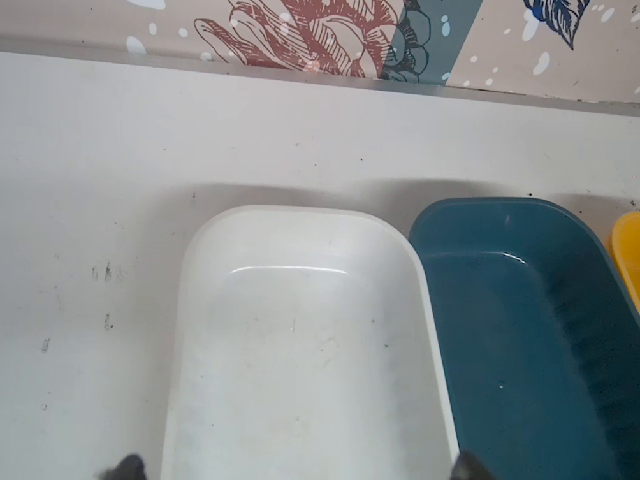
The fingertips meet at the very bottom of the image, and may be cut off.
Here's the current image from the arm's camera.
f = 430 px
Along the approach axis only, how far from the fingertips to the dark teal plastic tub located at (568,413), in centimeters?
Roughly 17 centimeters ahead of the tips.
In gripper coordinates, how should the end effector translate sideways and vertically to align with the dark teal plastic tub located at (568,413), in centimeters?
Move 21 centimeters to the right and 18 centimeters down.
